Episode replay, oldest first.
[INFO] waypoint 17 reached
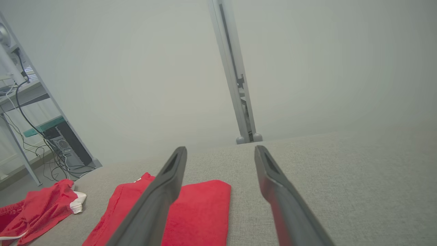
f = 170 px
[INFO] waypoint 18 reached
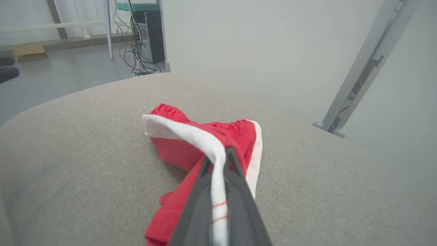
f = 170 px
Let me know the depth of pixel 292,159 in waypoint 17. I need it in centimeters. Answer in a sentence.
Pixel 292,159 in waypoint 17 sits about 32.2 cm away.

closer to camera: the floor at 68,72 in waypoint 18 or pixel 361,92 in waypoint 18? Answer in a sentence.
Pixel 361,92 in waypoint 18 is closest.

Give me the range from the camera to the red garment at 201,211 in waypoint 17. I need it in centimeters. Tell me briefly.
Close to 23.6 cm.

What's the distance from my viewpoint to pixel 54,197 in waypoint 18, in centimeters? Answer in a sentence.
It's 20.1 cm away.

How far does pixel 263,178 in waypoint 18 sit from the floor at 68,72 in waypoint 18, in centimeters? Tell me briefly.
About 193.1 cm, straight-line.

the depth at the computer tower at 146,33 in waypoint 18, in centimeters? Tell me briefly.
About 155.1 cm from the camera.

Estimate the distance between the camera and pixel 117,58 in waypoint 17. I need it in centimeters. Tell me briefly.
Roughly 69.5 cm.

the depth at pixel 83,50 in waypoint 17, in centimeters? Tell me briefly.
Roughly 70.6 cm.

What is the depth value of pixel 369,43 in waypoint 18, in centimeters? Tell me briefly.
45.3 cm or so.

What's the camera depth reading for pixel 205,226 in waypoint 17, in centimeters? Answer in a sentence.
It's roughly 21.7 cm from the lens.

